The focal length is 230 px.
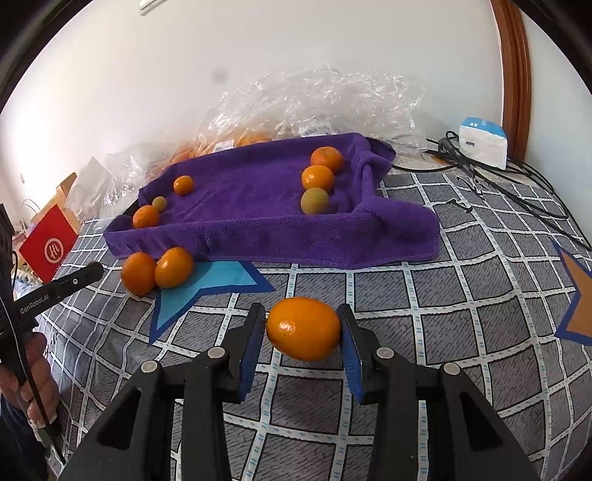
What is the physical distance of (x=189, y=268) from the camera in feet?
0.600

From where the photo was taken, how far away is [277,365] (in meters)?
0.122

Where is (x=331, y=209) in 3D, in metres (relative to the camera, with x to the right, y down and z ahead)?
(0.028, -0.038, 0.204)

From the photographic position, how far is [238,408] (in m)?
0.103

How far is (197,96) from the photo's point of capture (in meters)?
0.402

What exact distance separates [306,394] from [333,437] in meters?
0.030

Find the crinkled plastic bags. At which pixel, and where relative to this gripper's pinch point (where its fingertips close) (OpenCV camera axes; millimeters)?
[315, 100], offset (25, -311, 219)

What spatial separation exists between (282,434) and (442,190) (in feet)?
0.861

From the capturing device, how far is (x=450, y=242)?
6.36 inches

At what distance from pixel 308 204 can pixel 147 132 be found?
23.39 inches

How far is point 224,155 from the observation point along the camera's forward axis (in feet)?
1.104

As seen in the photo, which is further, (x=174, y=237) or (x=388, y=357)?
(x=174, y=237)

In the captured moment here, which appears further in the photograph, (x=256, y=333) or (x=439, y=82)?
(x=439, y=82)

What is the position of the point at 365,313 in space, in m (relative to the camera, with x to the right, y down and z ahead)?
(0.041, 0.039, 0.137)

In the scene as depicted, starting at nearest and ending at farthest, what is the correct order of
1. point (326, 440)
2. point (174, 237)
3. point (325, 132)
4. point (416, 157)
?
1. point (326, 440)
2. point (174, 237)
3. point (416, 157)
4. point (325, 132)

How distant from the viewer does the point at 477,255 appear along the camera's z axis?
14.2cm

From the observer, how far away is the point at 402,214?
15.1 cm

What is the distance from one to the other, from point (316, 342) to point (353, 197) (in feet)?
0.501
